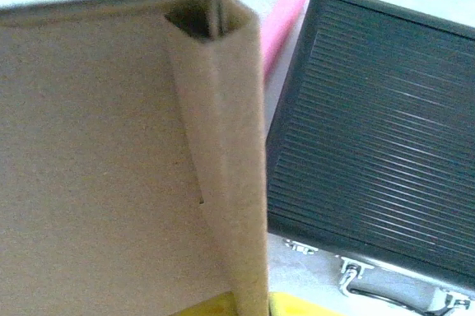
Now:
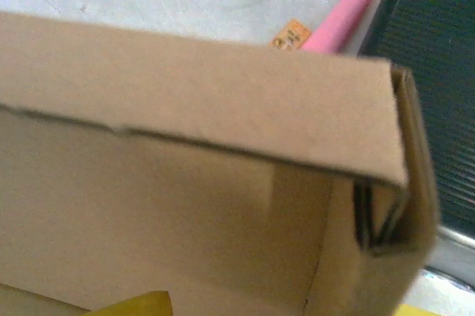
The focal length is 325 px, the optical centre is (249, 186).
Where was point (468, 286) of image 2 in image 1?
[403, 306]
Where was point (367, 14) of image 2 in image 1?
[285, 46]
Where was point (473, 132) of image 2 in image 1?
[395, 167]
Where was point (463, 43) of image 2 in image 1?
[376, 80]
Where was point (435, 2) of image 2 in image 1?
[347, 40]
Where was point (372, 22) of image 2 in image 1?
[291, 60]
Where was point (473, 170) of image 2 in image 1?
[398, 204]
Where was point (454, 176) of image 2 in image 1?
[382, 211]
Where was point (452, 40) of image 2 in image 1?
[367, 78]
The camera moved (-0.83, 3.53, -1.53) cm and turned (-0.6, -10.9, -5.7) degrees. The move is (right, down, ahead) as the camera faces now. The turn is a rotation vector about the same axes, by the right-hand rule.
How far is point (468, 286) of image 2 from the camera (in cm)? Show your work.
Match in image 1: (403, 306)
Lens distortion: small
Corrected for the turn = (403, 306) rotated by (0.6, 10.9, 5.7) degrees = (472, 335)
Disparity in y = 335 − 286 = 49 px
Pixels from centre = 335 − 186 = 149 px
Depth = (focal length × move down − pixels from centre × move ahead) / disparity = (325 × 3.53 − 149 × (-1.53)) / 49 = (1147.25 − (-227.97)) / 49 = 1375.22 / 49 = 28.1 cm
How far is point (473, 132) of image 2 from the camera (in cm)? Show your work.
Match in image 1: (395, 167)
Lens distortion: small
Corrected for the turn = (395, 167) rotated by (0.6, 10.9, 5.7) degrees = (479, 181)
Disparity in y = 181 − 132 = 49 px
Pixels from centre = 181 − 186 = -5 px
Depth = (focal length × move down − pixels from centre × move ahead) / disparity = (325 × 3.53 − (-5) × (-1.53)) / 49 = (1147.25 − 7.65) / 49 = 1139.6 / 49 = 23.3 cm
